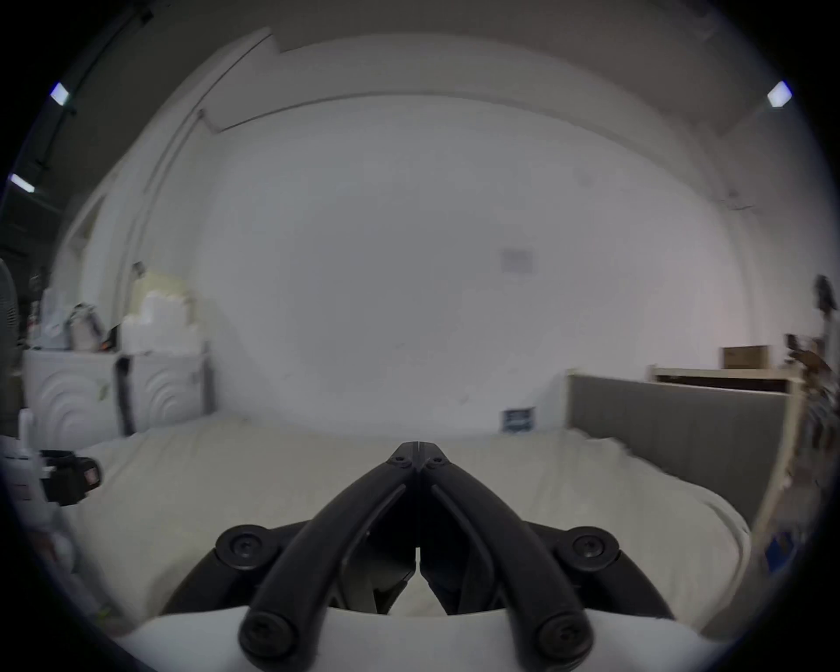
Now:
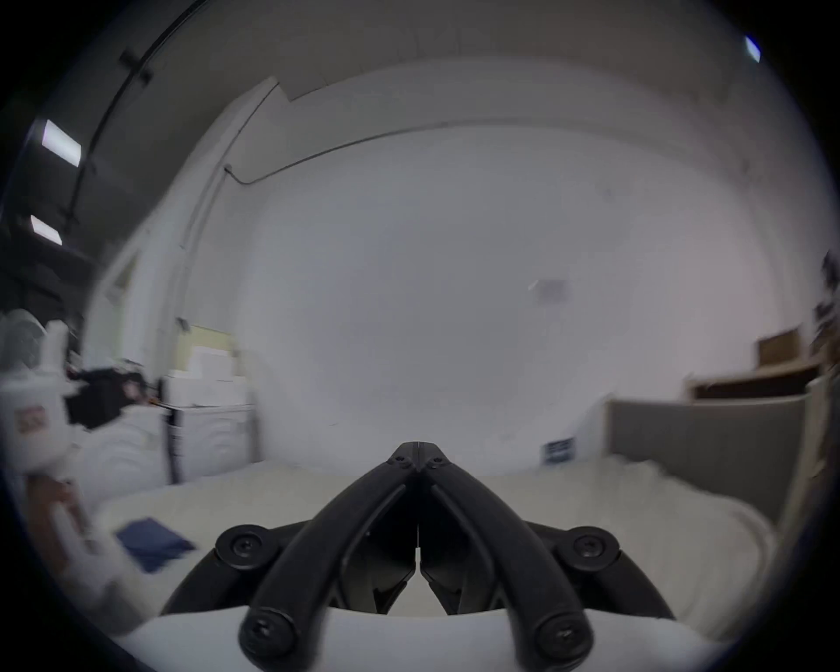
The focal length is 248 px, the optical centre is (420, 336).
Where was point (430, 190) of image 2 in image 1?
[409, 143]
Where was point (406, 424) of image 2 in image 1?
[360, 378]
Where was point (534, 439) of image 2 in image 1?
[493, 406]
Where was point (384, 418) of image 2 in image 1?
[338, 371]
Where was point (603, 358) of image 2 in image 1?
[569, 330]
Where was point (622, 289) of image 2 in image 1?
[596, 266]
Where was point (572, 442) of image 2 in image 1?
[532, 412]
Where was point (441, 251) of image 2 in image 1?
[412, 203]
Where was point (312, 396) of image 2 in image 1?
[265, 346]
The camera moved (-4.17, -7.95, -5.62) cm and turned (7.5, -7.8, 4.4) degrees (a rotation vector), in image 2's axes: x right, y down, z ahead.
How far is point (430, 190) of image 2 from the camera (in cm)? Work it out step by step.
In image 1: (409, 143)
Lens distortion: too large to triangulate
Depth by eye ~ 162.6 cm
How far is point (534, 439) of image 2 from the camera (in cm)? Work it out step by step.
In image 1: (493, 406)
Lens distortion: too large to triangulate
Depth by eye ~ 120.4 cm
